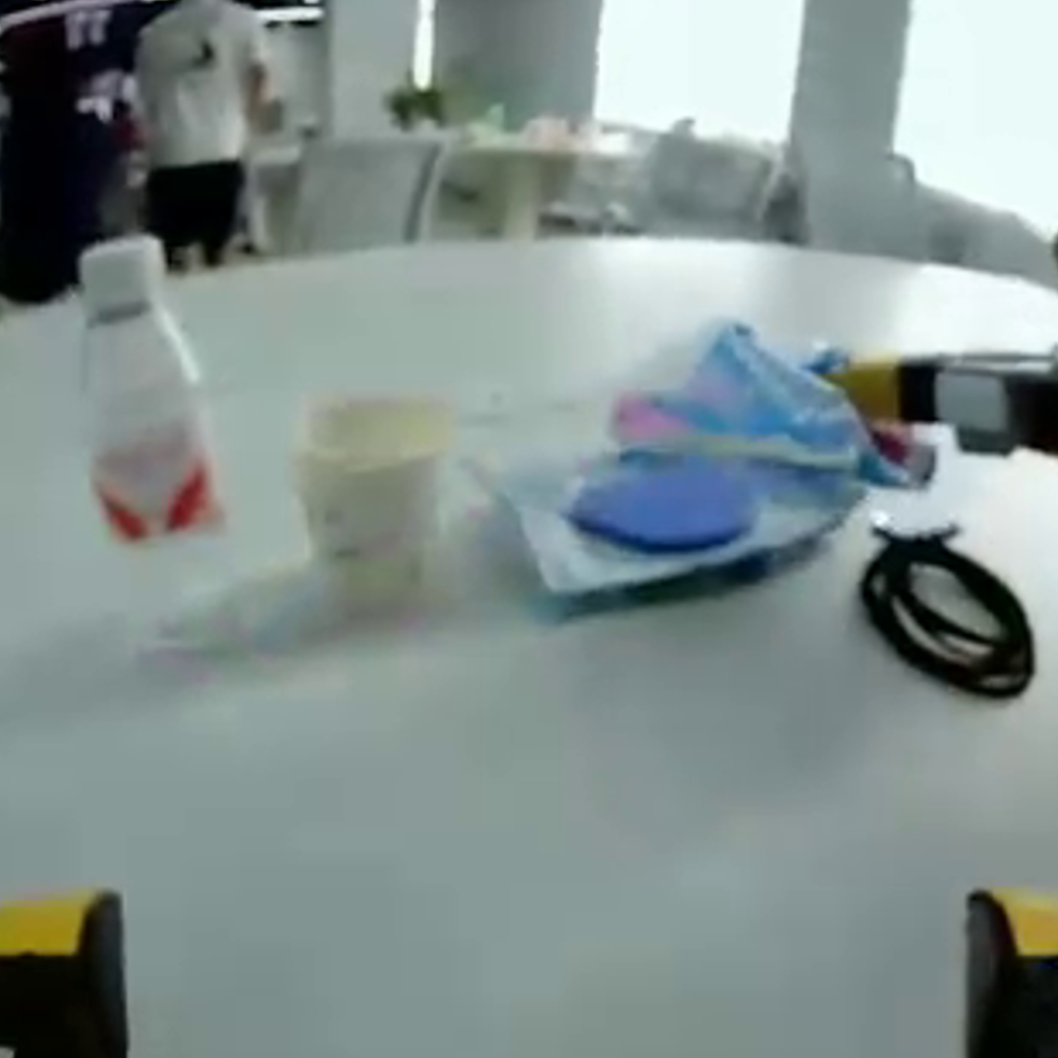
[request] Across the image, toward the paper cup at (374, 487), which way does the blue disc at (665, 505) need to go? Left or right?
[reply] left
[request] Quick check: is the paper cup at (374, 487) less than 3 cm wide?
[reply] no
